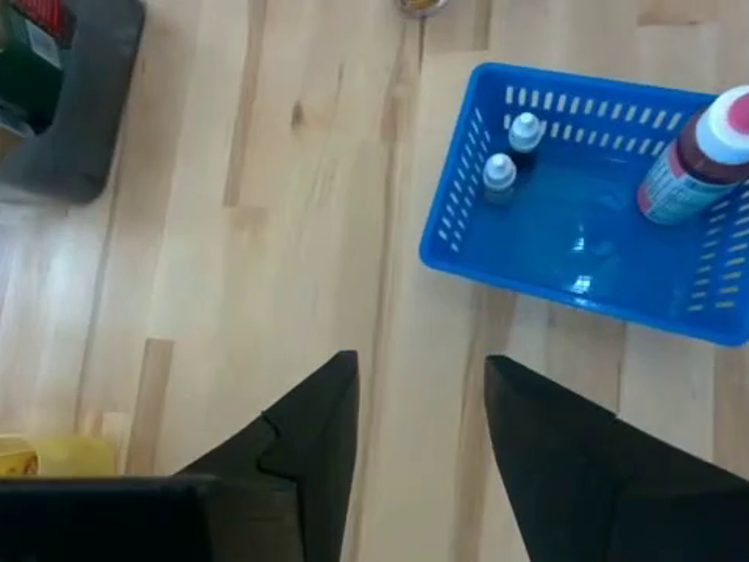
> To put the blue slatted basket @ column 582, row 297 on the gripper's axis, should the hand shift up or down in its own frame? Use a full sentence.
To aim directly at the blue slatted basket @ column 582, row 297, the end effector must shift, in its own frame, down.
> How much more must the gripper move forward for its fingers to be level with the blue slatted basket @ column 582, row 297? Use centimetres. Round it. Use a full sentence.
Along where the gripper points, the separation between its tips and the blue slatted basket @ column 582, row 297 is 12 centimetres.
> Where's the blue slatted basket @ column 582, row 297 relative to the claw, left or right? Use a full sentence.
Relative to my fingers, the blue slatted basket @ column 582, row 297 is on my right.
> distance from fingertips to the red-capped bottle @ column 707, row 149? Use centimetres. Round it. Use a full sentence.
Distance from the claw tips to the red-capped bottle @ column 707, row 149 is estimated at 17 centimetres.
